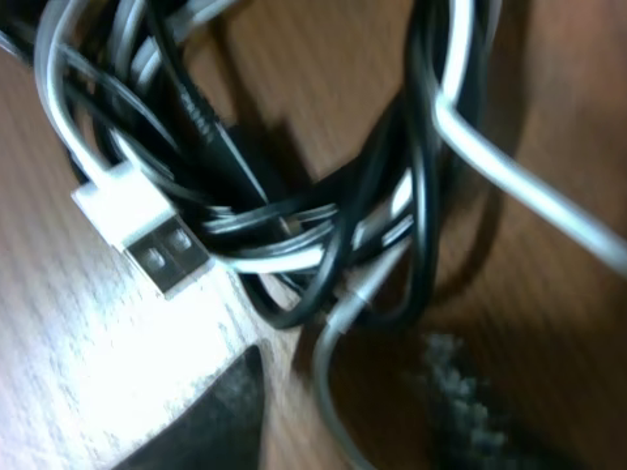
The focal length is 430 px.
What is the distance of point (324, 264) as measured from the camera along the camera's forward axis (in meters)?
0.08

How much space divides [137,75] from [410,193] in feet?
0.25

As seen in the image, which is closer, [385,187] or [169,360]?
[385,187]

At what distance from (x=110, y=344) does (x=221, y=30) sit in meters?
0.09

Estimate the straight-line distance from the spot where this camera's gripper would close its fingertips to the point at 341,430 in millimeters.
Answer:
20

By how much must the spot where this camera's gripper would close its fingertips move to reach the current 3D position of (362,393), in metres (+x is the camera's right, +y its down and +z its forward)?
(0.007, 0.006, 0.011)

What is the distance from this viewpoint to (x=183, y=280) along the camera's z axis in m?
0.09

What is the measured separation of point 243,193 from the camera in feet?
0.32

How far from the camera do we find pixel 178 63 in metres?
0.10

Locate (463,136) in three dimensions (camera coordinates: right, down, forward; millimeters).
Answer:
(28, -18, 77)

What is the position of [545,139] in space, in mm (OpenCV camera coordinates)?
(55, -23, 97)

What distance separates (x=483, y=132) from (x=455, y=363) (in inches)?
2.21

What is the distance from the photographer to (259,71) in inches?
4.33

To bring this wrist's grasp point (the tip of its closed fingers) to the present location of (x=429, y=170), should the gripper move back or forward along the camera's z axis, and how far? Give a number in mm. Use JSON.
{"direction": "back", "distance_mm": 19}

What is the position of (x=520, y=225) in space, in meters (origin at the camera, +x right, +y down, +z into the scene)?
(0.050, -0.002, 0.099)

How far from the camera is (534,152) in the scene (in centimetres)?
9.8

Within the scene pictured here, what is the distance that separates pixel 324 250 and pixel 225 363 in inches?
1.93

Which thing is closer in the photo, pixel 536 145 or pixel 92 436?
pixel 536 145

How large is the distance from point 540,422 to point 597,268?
0.04m

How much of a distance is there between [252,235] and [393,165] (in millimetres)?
34

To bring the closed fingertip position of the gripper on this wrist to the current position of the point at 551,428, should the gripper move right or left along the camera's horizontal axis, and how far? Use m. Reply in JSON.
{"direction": "right", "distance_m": 0.052}

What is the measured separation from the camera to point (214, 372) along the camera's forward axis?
11.4 centimetres

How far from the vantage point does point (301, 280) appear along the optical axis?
0.310 feet

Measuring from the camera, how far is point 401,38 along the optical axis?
0.338 feet
